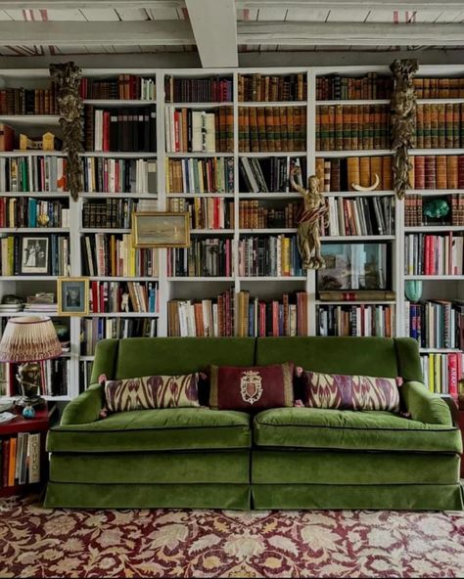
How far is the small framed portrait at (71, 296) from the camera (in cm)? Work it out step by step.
Opposite edges: (73, 277), (73, 316)
True size ≈ 26.8 cm
Size in the image = 316 − 277 = 39 px
Focal length ≈ 470 px
Depth = focal length × true size / size in the image = 470 × 26.8 / 39 = 323.0 cm
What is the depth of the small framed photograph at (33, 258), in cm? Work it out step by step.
Opposite edges: (34, 236), (34, 274)
True size ≈ 26.9 cm
Size in the image = 274 − 236 = 38 px
Depth = focal length × true size / size in the image = 470 × 26.9 / 38 = 332.7 cm
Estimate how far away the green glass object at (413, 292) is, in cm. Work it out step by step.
Opposite edges: (413, 280), (413, 302)
True size ≈ 16.0 cm
Size in the image = 302 − 280 = 22 px
Depth = focal length × true size / size in the image = 470 × 16.0 / 22 = 341.8 cm
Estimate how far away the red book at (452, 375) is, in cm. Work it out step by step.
Opposite edges: (453, 353), (453, 397)
True size ≈ 31.1 cm
Size in the image = 397 − 353 = 44 px
Depth = focal length × true size / size in the image = 470 × 31.1 / 44 = 332.2 cm
